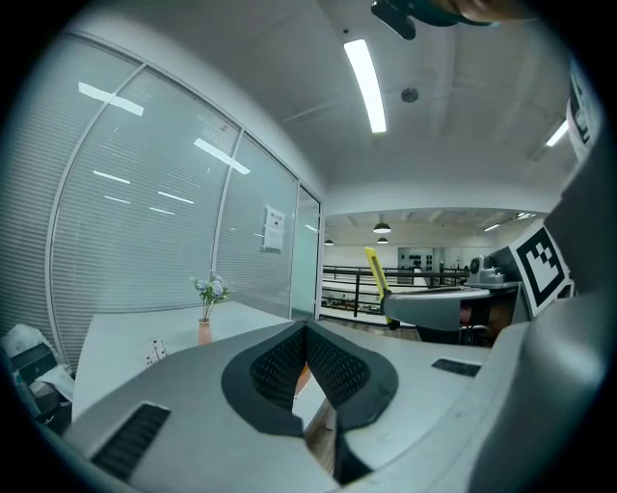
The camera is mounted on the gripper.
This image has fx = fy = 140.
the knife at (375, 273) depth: 16.0 centimeters
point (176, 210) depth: 76.8 centimeters
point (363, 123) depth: 198.1 centimeters
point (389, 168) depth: 257.7 centimeters
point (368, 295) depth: 292.0 centimeters
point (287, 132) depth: 189.8 centimeters
